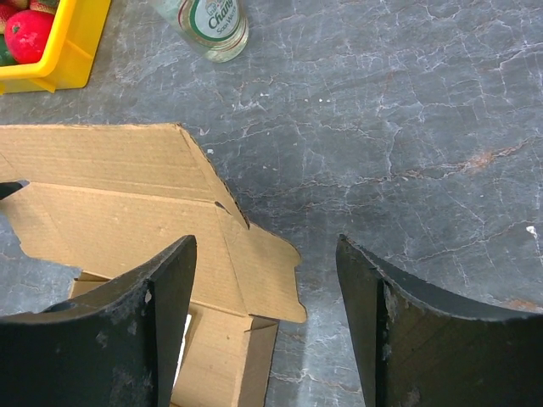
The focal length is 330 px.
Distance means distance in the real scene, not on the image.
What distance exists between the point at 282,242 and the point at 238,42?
0.806 ft

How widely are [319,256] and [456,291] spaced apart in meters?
0.10

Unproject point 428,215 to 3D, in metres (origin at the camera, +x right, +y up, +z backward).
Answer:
(0.115, -0.009, -0.240)

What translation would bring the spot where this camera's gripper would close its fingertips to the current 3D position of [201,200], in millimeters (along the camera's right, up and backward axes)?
(-34, 20, -25)

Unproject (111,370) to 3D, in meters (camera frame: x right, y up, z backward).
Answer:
(-0.033, -0.035, -0.069)

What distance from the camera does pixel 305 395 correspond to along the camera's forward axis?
24.6 cm

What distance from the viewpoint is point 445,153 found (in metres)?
0.24

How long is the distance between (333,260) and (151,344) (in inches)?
7.41

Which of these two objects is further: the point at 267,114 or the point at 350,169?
the point at 267,114

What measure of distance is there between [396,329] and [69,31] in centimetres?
47.7

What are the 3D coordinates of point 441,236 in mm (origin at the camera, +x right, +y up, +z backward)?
(122, -23, -234)

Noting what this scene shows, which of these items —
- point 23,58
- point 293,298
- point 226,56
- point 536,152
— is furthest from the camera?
point 23,58

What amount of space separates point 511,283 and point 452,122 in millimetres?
120

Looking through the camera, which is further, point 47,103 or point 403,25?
point 47,103

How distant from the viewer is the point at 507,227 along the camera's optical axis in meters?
0.22

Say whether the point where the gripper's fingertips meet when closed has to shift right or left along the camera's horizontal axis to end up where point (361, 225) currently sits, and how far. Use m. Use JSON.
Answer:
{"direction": "right", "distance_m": 0.073}

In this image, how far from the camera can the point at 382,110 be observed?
271mm

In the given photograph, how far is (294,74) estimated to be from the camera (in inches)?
12.26

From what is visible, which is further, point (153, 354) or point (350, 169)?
point (350, 169)

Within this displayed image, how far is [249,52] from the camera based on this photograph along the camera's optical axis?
1.110 feet

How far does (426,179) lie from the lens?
246mm

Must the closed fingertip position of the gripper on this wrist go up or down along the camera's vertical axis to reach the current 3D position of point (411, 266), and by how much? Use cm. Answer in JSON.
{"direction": "down", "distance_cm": 2.7}

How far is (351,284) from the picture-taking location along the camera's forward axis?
0.403ft

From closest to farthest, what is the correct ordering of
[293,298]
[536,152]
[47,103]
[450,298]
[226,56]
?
[450,298], [293,298], [536,152], [226,56], [47,103]

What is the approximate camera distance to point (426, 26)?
272mm

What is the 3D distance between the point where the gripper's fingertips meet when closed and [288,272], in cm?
3.1

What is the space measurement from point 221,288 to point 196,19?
0.747 ft
